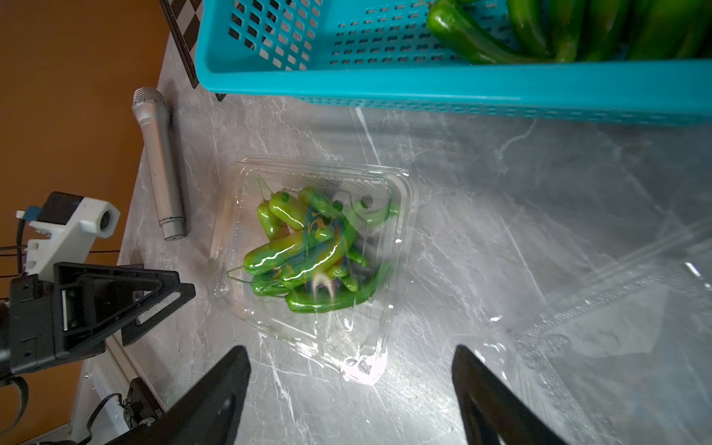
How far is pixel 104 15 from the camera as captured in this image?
1.313 feet

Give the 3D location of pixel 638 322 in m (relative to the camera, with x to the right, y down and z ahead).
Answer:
(0.169, 0.057, 0.145)

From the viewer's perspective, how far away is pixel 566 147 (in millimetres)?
166

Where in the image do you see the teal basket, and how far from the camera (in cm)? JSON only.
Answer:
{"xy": [424, 82], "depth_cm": 10.8}

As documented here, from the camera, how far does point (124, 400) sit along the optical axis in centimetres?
40.2

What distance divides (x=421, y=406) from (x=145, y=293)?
26.0 centimetres

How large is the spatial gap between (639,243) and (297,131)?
28.5 centimetres

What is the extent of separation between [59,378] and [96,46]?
599 mm

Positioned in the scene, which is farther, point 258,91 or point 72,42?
point 72,42

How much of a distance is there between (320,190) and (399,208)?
3.42 inches

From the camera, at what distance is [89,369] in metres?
0.507

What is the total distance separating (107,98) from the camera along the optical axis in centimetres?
42.9

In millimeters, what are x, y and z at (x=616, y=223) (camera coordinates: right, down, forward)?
(164, 4, 152)

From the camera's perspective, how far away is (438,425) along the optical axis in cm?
19.2

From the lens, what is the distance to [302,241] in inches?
8.20

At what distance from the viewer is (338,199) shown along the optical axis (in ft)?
0.817

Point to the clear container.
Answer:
(308,165)

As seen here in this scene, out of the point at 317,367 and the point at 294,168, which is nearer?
the point at 317,367

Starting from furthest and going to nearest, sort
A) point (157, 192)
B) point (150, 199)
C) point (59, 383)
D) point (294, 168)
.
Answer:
point (59, 383)
point (150, 199)
point (157, 192)
point (294, 168)
